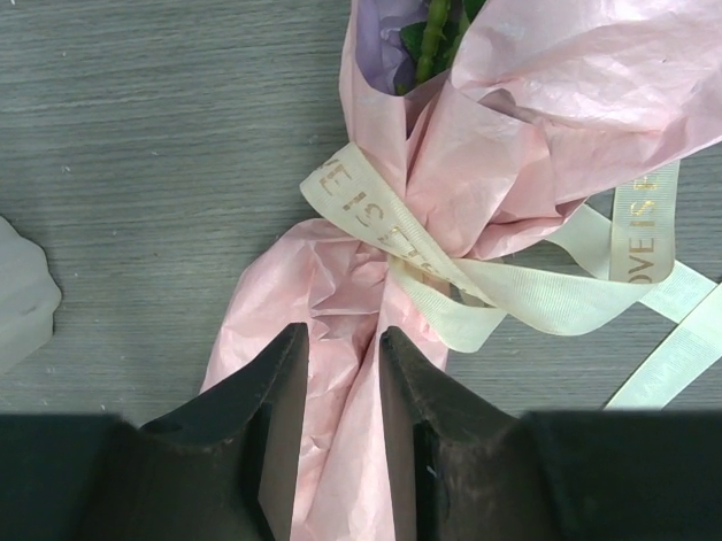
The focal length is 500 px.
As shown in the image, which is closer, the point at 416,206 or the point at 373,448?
the point at 416,206

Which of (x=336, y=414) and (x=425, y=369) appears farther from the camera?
(x=336, y=414)

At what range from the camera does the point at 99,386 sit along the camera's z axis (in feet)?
0.873

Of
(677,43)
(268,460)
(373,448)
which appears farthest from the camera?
(373,448)

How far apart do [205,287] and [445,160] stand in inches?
5.56

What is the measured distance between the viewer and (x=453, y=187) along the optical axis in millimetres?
157

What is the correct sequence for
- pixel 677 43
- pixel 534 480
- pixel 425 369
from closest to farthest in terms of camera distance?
pixel 534 480 < pixel 425 369 < pixel 677 43

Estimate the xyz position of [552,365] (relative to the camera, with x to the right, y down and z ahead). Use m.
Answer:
(0.092, 0.046, 0.239)

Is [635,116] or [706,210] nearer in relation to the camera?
[635,116]

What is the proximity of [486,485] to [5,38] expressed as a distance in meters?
0.261

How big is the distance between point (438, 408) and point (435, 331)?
100 mm

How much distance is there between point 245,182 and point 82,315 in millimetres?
116

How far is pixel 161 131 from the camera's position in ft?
0.713

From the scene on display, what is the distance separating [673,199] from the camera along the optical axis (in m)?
0.208

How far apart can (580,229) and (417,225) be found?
99 millimetres

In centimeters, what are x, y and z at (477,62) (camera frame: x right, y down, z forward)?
(3.3, -5.9, 14.2)

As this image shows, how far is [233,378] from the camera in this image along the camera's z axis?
10.0 cm

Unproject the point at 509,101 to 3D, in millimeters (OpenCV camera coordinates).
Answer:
(44, -50, 148)

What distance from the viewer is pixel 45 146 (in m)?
0.224

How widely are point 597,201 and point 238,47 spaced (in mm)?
163

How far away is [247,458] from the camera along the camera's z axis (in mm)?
64

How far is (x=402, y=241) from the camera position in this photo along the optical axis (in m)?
0.155

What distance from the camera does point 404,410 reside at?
0.086m
